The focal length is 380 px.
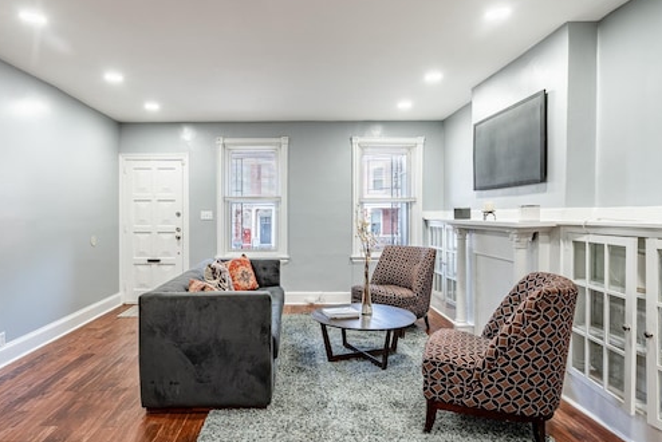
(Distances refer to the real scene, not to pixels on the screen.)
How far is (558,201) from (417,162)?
266 centimetres

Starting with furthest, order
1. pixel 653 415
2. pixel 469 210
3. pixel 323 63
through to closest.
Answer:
pixel 469 210 → pixel 323 63 → pixel 653 415

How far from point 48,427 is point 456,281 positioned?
12.6ft

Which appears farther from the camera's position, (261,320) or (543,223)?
(543,223)

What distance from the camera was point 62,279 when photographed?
370 centimetres

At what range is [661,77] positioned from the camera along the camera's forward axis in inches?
91.6

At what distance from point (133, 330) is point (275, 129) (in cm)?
309

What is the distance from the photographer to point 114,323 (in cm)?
411

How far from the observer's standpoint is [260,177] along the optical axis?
5278 mm

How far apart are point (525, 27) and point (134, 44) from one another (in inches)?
113

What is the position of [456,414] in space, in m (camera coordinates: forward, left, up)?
(2.42, -0.76, -1.20)

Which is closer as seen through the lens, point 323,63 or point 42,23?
point 42,23

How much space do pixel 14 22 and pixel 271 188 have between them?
331 cm

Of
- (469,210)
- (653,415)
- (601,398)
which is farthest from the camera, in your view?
(469,210)

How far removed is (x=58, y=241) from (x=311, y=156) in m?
3.20

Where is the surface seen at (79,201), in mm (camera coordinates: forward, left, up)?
(4024, 2863, 223)

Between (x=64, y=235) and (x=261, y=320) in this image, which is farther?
(x=64, y=235)

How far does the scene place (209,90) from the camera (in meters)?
3.81

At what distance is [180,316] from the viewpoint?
2.24 meters

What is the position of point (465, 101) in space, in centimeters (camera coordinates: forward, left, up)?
(455, -153, 139)

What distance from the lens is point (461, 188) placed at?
4.78m

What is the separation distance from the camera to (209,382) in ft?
7.54

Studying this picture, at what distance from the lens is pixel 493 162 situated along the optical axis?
368 cm
